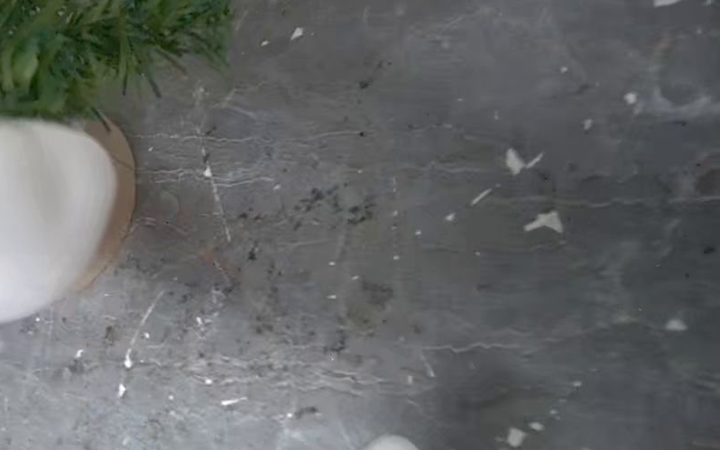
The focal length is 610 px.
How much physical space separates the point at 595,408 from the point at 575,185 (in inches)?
2.86

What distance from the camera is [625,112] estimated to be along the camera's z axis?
0.885 feet

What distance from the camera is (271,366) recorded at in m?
0.262

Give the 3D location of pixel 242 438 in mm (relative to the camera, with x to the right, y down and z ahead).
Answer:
(-50, 83, 256)

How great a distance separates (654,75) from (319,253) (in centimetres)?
13.3

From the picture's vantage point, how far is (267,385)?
26.1cm

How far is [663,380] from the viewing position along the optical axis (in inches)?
9.62

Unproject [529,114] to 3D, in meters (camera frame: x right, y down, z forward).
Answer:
(0.059, -0.041, 0.275)

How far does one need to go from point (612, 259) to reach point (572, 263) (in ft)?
0.037

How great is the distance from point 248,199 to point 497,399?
12.2cm

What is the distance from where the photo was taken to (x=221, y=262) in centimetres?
27.8

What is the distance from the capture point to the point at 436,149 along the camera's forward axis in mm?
277

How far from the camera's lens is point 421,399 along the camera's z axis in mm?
252

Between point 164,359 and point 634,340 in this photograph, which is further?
point 164,359

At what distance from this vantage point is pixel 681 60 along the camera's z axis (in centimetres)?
27.2

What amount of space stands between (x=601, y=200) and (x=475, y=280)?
49 mm

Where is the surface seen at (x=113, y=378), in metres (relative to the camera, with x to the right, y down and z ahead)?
(-0.114, 0.069, 0.271)

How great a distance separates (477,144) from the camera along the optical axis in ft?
0.902

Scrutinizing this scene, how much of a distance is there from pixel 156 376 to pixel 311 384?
0.232 feet

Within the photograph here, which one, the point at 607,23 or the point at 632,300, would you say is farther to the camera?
the point at 607,23

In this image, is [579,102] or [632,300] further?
[579,102]
